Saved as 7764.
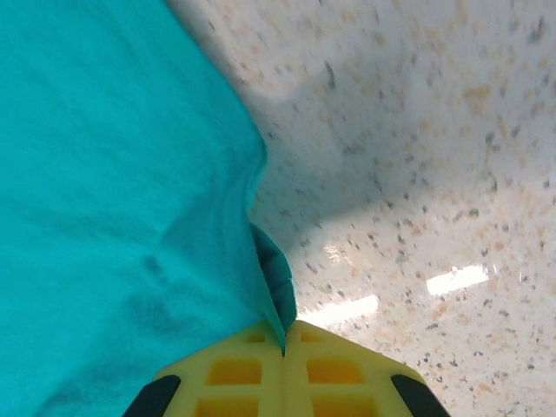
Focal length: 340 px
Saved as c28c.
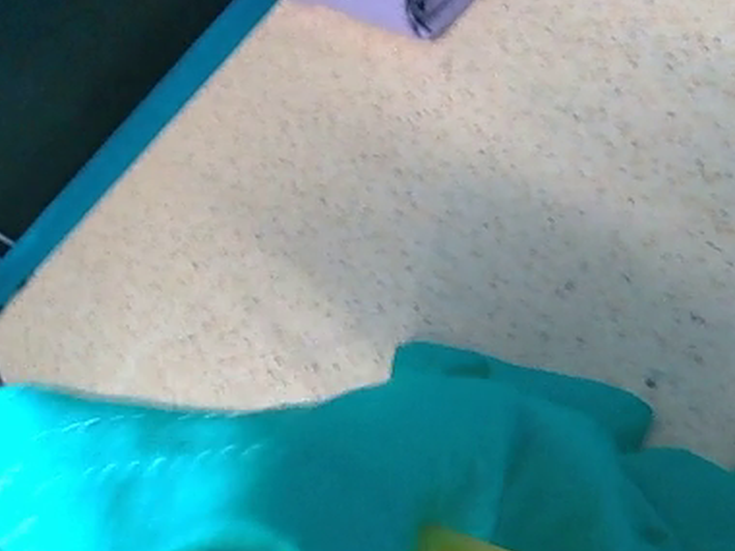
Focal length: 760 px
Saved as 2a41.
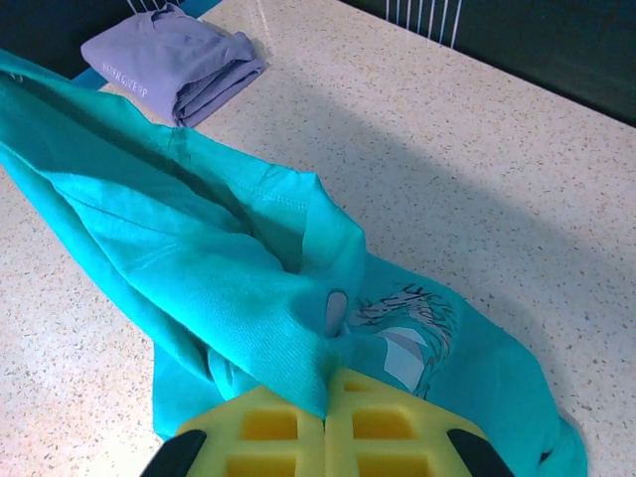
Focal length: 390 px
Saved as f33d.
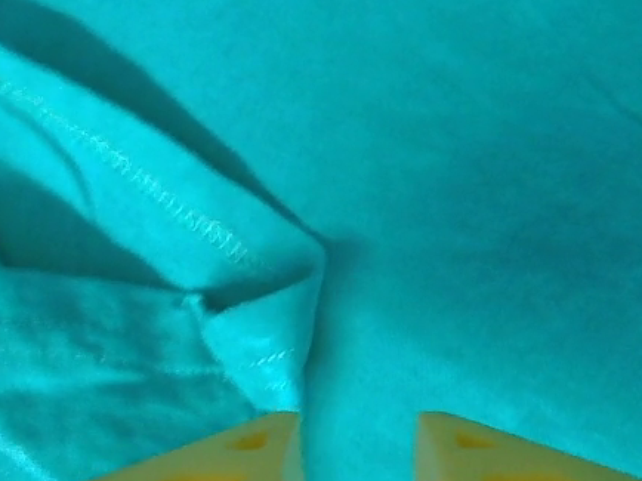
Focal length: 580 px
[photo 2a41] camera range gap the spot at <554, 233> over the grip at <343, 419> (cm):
30.2
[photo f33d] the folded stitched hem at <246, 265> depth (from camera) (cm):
13.9
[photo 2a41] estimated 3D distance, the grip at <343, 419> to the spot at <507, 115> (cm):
46.1
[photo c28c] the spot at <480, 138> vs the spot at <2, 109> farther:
spot at <2, 109>
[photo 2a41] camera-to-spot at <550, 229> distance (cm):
37.1
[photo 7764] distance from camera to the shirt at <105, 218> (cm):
14.5
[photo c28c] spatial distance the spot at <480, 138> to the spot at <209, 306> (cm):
20.3
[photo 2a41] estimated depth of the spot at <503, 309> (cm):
34.4
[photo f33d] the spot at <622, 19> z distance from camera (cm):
12.0
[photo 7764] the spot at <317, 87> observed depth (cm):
11.2
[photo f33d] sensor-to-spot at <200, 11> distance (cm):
13.6
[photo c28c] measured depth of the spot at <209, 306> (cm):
49.6
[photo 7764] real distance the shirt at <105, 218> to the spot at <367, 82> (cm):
11.8
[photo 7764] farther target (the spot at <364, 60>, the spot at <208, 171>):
spot at <208, 171>
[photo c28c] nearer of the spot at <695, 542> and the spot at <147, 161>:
spot at <695, 542>
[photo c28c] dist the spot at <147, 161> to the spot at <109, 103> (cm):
10.1
